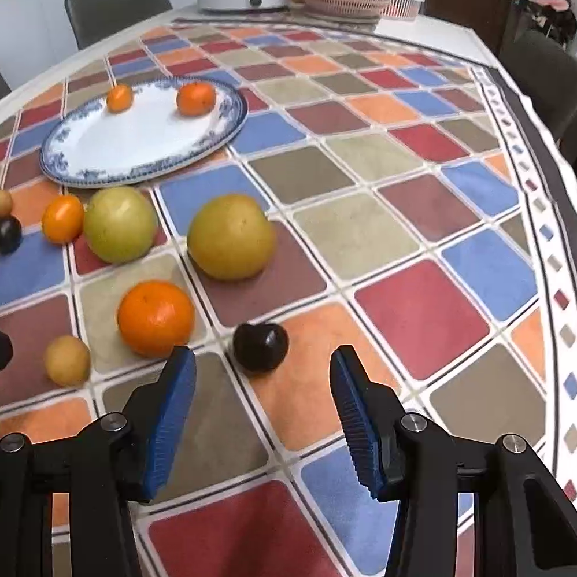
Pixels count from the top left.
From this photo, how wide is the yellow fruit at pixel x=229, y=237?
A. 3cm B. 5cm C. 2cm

B

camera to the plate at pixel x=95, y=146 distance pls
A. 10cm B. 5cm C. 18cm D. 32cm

D

